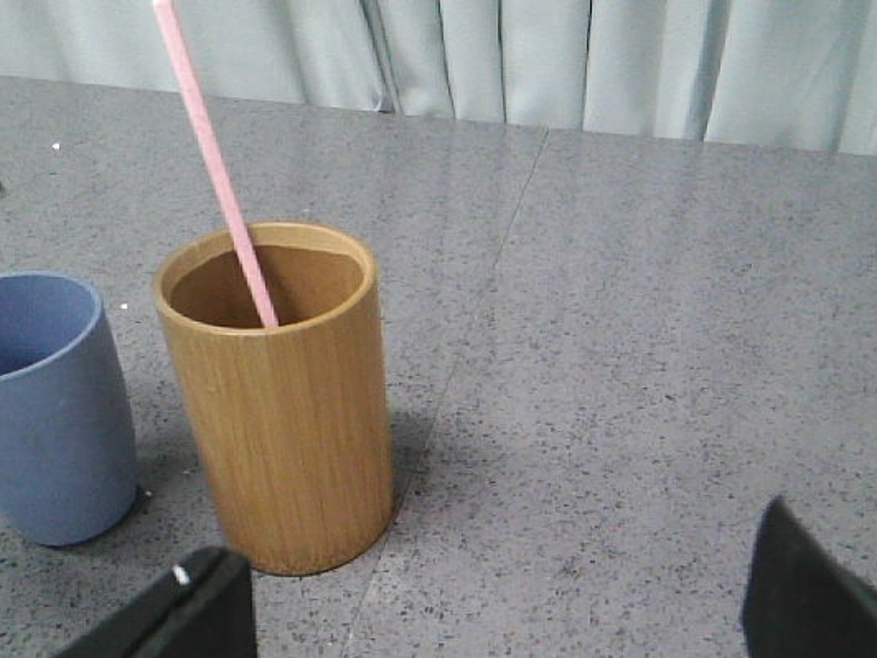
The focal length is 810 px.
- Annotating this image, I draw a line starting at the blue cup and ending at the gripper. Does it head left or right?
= right
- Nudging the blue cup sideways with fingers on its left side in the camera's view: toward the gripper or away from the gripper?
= toward the gripper
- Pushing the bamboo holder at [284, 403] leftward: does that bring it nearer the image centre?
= no
